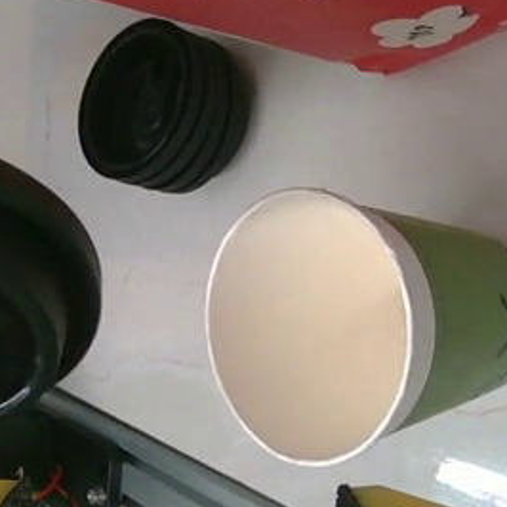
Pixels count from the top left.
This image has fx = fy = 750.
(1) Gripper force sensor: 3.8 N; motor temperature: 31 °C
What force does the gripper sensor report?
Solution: The gripper force sensor reports 3.8 N.
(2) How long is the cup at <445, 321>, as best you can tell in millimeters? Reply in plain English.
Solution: The estimate for the length of the cup at <445, 321> is 113mm.
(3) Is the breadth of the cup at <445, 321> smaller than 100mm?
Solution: yes
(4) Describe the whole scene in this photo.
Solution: A green cup with a white rim is on a pale surface, its pale beige interior or contents facing the camera. Near it are a stack of round black pieces and a red object with a white flower design. A larger round black object and some dark hardware with wires show at the edges.
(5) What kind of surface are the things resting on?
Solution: They are on a smooth, pale, slightly shiny surface with faint veins.
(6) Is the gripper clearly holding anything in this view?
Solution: No, nothing can be clearly seen in the gripper's grasp.
